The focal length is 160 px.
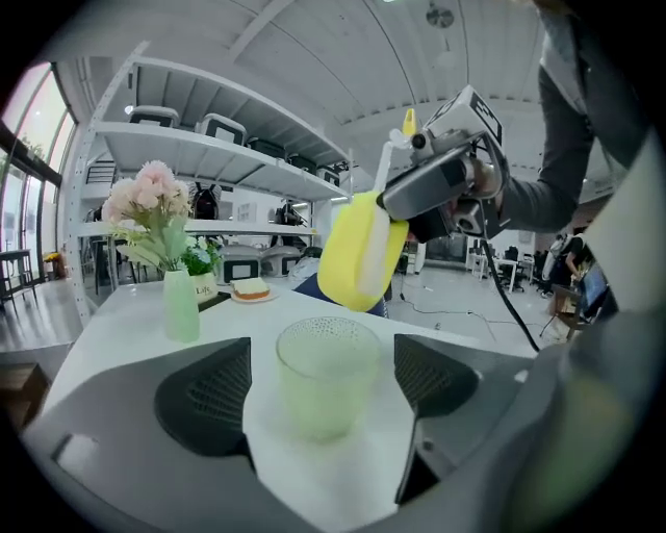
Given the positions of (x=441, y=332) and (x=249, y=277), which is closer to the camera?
(x=441, y=332)

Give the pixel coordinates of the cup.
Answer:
(325, 376)

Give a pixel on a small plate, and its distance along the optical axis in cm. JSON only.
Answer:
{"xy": [251, 301], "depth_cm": 40.0}

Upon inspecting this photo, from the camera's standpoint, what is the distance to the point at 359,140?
8.031 feet

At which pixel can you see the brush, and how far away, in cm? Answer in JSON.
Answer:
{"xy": [359, 251], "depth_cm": 10.1}

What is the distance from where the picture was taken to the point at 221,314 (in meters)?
0.32

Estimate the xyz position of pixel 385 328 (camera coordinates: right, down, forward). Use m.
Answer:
(0.115, 0.130, 0.299)

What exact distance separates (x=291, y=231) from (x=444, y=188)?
3.318 feet

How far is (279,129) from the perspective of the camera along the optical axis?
96.8cm

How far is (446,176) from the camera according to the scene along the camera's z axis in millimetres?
91

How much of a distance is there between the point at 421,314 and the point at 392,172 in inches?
135.49

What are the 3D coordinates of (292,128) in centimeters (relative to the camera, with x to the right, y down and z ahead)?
(-28.4, -106.1, 96.8)

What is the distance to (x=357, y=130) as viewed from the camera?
6.516ft

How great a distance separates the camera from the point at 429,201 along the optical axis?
9.7cm

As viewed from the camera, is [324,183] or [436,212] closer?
[436,212]

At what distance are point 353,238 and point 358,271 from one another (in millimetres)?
23

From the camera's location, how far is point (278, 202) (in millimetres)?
4372

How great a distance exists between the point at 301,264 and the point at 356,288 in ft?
4.16

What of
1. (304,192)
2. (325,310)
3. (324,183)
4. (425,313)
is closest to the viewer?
(325,310)

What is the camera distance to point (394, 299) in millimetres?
2575
